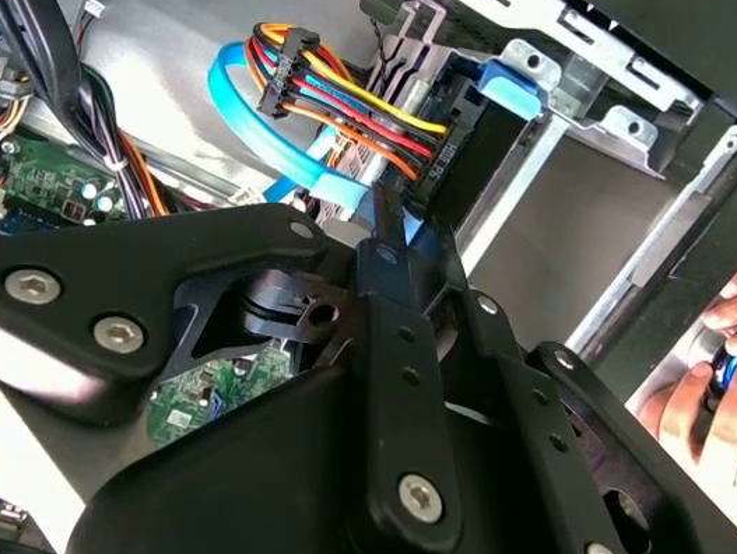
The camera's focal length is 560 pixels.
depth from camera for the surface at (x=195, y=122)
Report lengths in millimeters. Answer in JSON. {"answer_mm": 296}
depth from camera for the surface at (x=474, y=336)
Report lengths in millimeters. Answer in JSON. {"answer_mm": 113}
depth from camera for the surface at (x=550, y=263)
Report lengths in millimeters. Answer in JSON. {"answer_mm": 238}
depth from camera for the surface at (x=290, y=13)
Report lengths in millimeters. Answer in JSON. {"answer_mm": 276}
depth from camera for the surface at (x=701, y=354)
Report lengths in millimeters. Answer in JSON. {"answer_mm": 390}
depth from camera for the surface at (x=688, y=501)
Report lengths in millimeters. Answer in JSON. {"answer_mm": 91}
